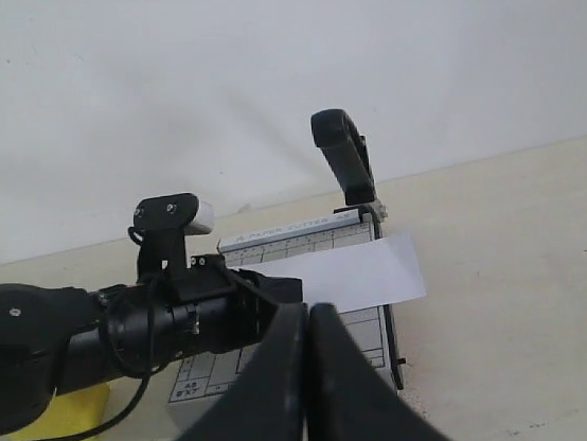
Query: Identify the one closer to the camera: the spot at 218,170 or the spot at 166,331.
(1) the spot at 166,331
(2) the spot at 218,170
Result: (1) the spot at 166,331
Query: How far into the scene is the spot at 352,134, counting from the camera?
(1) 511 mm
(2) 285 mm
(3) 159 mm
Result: (2) 285 mm
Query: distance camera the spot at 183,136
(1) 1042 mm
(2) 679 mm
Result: (2) 679 mm
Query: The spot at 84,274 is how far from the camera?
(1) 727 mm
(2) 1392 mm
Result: (1) 727 mm
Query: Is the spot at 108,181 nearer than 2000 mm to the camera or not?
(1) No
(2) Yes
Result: (2) Yes
